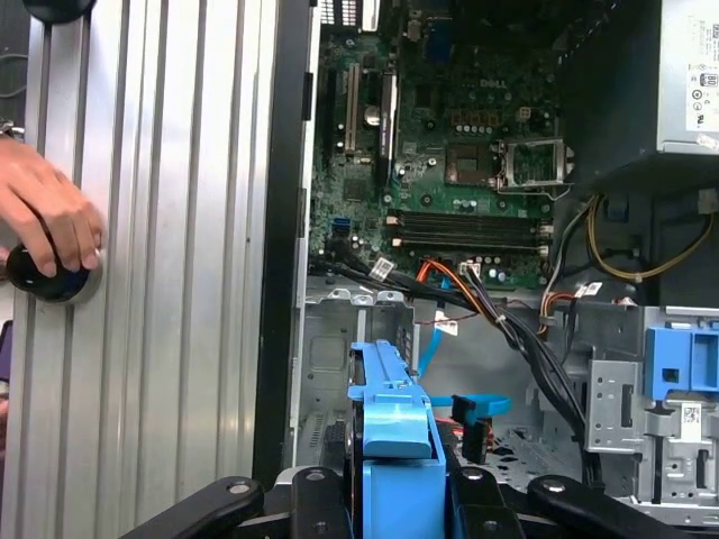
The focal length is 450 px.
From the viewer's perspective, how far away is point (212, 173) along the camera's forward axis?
0.455 m

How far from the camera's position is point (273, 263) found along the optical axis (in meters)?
0.277

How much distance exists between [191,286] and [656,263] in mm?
466

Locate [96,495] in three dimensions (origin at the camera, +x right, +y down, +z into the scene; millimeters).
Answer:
(-261, 222, 441)

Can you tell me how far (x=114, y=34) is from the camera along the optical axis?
45.9 centimetres

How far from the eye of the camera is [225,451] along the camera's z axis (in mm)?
445

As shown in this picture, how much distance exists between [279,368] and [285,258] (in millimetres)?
68

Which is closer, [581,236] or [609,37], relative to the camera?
[609,37]

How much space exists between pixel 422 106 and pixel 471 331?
22.8 cm

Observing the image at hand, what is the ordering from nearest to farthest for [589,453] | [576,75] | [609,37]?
1. [589,453]
2. [609,37]
3. [576,75]

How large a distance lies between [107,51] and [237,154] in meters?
0.175

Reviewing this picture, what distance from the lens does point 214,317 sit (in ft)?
1.478

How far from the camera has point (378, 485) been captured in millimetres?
113

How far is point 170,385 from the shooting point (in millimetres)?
447

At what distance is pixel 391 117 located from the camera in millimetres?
369

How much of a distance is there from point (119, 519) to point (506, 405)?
15.86 inches

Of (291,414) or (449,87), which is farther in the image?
(449,87)

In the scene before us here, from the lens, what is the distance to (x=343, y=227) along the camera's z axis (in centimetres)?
42.7

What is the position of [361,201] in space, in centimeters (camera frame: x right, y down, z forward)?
(0.4, -7.1, 43.5)

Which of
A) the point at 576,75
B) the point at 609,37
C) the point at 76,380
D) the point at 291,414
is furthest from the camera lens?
the point at 76,380

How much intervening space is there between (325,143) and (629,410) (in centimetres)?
33.6

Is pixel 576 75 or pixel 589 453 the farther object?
pixel 576 75

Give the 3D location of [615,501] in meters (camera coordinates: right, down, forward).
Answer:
(0.060, 0.053, 0.102)
